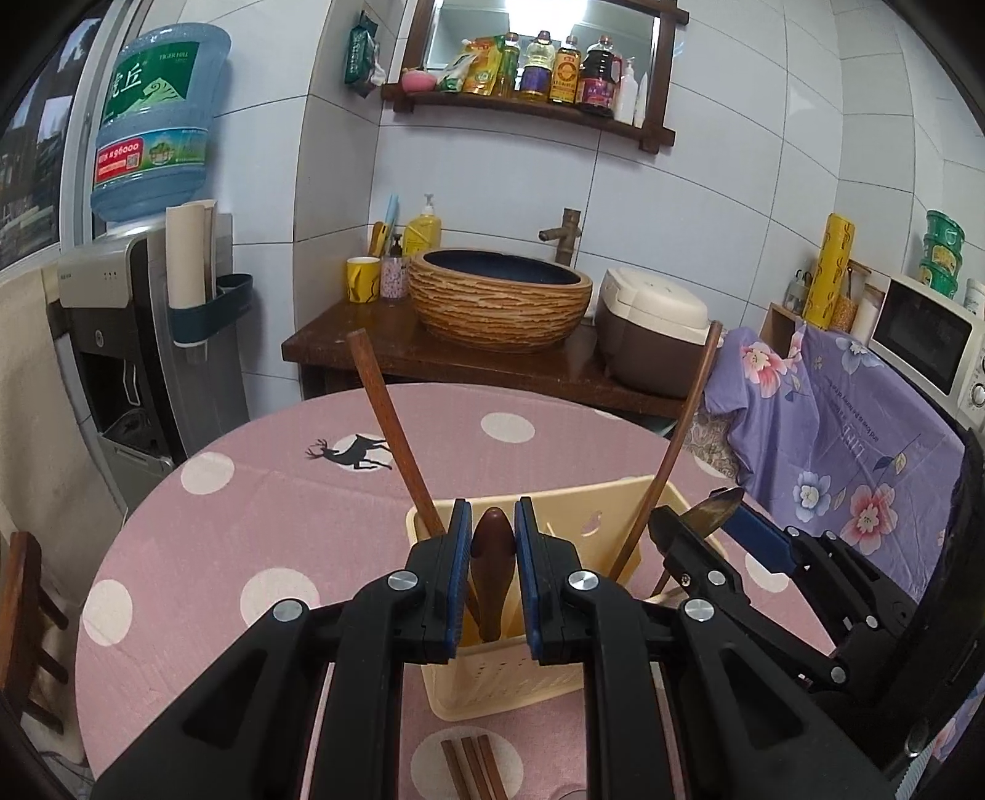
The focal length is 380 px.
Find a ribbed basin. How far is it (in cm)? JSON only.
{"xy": [499, 302], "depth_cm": 60.8}
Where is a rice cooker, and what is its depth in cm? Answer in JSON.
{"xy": [653, 333], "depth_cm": 56.4}
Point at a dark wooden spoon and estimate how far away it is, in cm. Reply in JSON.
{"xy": [493, 573], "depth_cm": 11.2}
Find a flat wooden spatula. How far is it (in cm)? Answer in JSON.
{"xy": [394, 431], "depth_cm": 13.7}
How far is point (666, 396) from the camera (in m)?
0.644
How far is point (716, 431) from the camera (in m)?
0.669
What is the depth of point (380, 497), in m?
0.355
